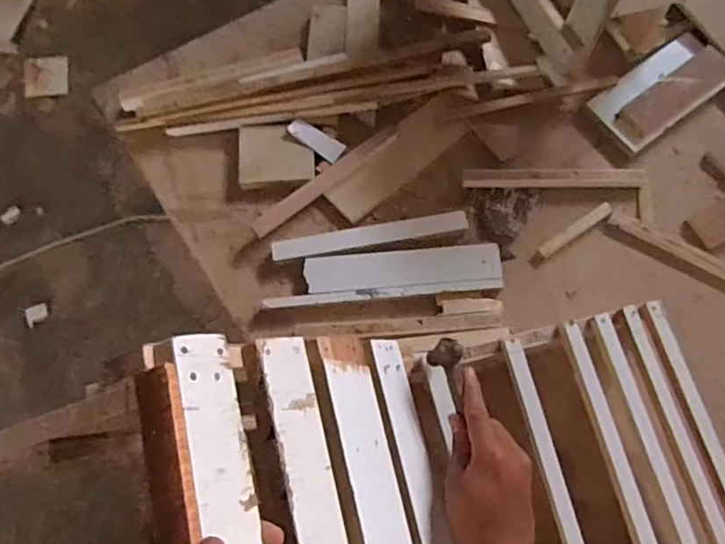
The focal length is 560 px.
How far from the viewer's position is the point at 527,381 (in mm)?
591

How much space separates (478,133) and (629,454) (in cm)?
45.7

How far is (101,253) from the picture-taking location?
1.561 metres

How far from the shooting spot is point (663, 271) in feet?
2.352

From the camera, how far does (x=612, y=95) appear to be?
2.564 ft

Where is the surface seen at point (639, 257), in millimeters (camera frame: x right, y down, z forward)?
(367, -19, 721)

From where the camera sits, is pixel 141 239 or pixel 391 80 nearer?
pixel 391 80

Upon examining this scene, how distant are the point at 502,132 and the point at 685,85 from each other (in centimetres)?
27.6

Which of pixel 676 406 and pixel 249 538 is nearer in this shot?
pixel 249 538

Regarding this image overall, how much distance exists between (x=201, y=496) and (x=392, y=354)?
0.876ft

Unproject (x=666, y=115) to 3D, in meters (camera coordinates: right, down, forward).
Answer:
(0.432, -0.223, 0.771)

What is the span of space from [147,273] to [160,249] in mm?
77

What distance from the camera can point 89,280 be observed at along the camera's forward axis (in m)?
1.557

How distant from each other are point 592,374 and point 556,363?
90 mm

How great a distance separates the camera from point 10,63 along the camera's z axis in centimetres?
172.9

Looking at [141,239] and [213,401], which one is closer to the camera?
[213,401]

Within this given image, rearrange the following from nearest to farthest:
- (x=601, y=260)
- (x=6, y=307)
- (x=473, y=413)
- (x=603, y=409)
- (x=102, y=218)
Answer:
(x=473, y=413), (x=603, y=409), (x=601, y=260), (x=6, y=307), (x=102, y=218)

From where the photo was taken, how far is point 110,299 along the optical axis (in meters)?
1.581

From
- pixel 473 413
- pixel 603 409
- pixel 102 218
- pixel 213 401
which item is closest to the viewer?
pixel 213 401

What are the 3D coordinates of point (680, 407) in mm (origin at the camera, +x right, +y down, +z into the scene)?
(341, 145, 582)

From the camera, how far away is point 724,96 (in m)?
0.786

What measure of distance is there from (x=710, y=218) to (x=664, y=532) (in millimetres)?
430

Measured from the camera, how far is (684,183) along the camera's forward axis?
77.0cm
